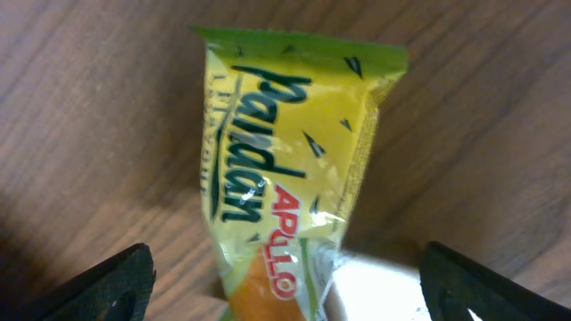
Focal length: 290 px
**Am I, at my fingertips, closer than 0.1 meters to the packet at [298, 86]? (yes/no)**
yes

